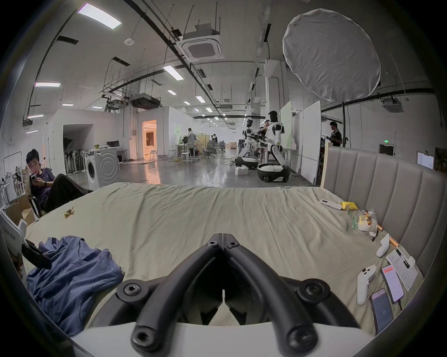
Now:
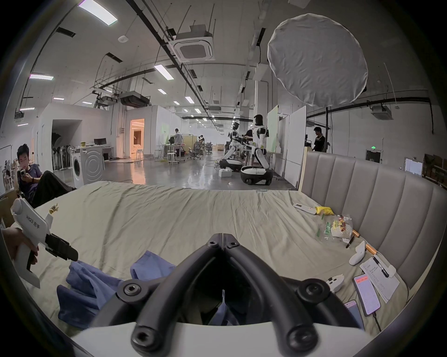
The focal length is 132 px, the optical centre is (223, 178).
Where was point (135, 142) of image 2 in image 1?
[148, 143]
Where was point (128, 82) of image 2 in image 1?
[137, 85]
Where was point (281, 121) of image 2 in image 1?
[295, 117]
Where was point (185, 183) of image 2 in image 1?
[200, 182]
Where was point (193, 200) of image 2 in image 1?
[220, 198]
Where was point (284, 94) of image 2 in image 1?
[294, 90]
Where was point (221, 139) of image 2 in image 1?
[233, 137]
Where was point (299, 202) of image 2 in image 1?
[324, 198]
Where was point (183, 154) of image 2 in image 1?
[197, 153]
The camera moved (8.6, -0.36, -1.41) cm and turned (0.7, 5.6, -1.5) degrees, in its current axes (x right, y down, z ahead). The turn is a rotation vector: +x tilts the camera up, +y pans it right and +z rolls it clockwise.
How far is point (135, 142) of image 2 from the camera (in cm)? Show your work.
In image 1: (148, 143)
Lens distortion: too large to triangulate
Estimated depth ≈ 637.8 cm
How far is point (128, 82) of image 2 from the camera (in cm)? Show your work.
In image 1: (137, 85)
Lens distortion: too large to triangulate
Estimated depth ≈ 462.3 cm
